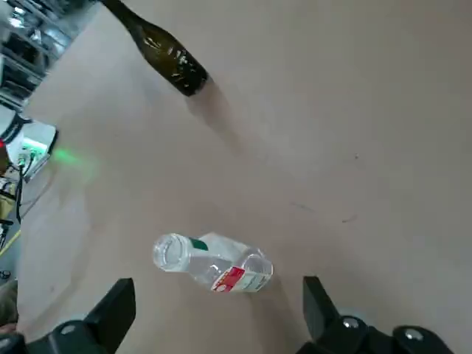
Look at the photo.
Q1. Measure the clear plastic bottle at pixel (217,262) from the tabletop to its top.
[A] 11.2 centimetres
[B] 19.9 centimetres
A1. B

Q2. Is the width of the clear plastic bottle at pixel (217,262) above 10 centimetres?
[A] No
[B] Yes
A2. A

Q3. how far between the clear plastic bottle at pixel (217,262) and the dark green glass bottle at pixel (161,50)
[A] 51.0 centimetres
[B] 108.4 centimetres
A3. A

